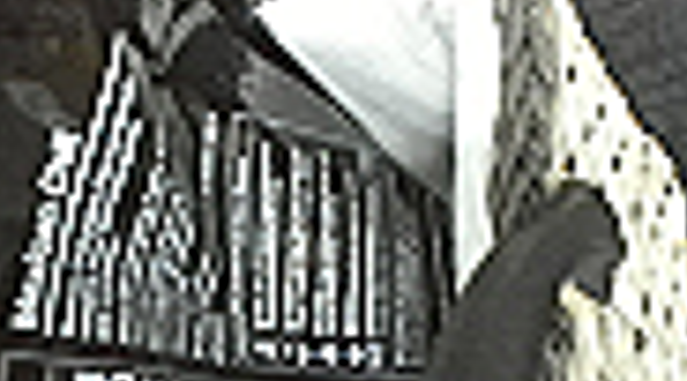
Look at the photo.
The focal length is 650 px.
Input: Need depth of pixel (668, 48) from the camera. Reply in plain English.
Output: From where the picture was taken, pixel (668, 48) is about 0.411 m away.
Input: How far back from the lens is pixel (638, 85)? Reply in plain English.
Output: The distance from the camera to pixel (638, 85) is 0.417 m.
Input: How far from pixel (593, 3) is pixel (638, 85)? Reply in plain English.
Output: The distance from pixel (638, 85) to pixel (593, 3) is 0.059 m.
Input: How far from the camera would you say pixel (601, 33) is? Reply in plain English.
Output: Pixel (601, 33) is at a depth of 0.430 m.
Input: Looking at this photo, what's the depth of pixel (630, 26)? Reply in plain English.
Output: Seen from the camera, pixel (630, 26) lies at a depth of 0.421 m.
Input: Give me the range from the camera to pixel (660, 100). Reply in plain English.
Output: In this image, the depth of pixel (660, 100) is roughly 0.411 m.
Input: Tell me the distance from the camera to pixel (593, 3). Reply in plain English.
Output: Pixel (593, 3) sits 0.433 m from the camera.
